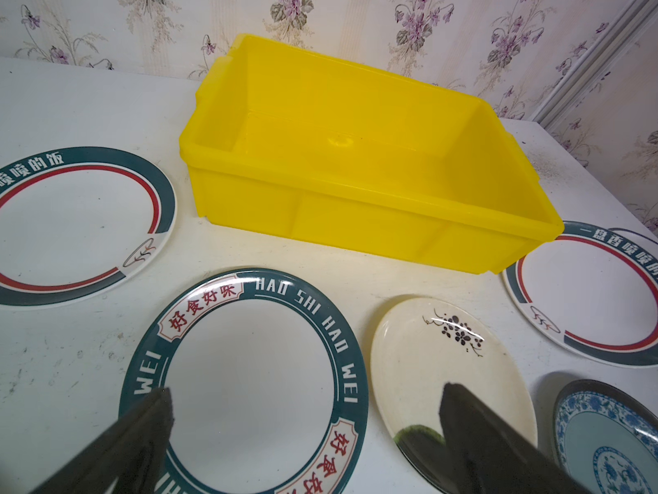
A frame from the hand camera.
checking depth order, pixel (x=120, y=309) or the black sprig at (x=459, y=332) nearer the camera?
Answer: The nearer one is pixel (x=120, y=309).
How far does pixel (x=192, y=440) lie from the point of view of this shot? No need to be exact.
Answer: Around 19 cm.
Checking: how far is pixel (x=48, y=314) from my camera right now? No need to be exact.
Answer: Estimated at 21 cm.
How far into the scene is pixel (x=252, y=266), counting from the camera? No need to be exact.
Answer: The depth is 28 cm.
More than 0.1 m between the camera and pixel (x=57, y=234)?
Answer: Yes
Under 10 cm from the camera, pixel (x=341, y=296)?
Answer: No
